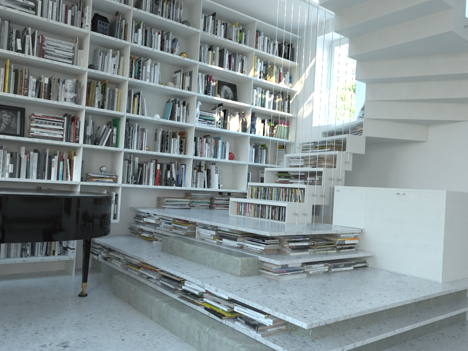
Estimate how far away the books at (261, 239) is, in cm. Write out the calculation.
Edges: (244, 236), (278, 242)
Physical size: about 26.1 cm
Size in the image = sqrt((278 - 244)^2 + (242 - 236)^2) = 35 px
Focal length: about 410 px
Distance = focal length * physical size / size in the image = 410 * 26.1 / 35 = 305.7 cm
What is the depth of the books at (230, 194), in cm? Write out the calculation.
Edges: (218, 193), (243, 195)
Physical size: about 32.0 cm
Size in the image = sqrt((243 - 218)^2 + (195 - 193)^2) = 25 px
Distance = focal length * physical size / size in the image = 410 * 32.0 / 25 = 524.8 cm
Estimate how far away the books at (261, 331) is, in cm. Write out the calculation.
Edges: (234, 324), (286, 329)
Physical size: about 28.5 cm
Size in the image = sqrt((286 - 234)^2 + (329 - 324)^2) = 52 px
Distance = focal length * physical size / size in the image = 410 * 28.5 / 52 = 224.7 cm
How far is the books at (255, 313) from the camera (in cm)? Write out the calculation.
Edges: (234, 306), (270, 317)
Physical size: about 20.9 cm
Size in the image = sqrt((270 - 234)^2 + (317 - 306)^2) = 38 px
Distance = focal length * physical size / size in the image = 410 * 20.9 / 38 = 225.5 cm
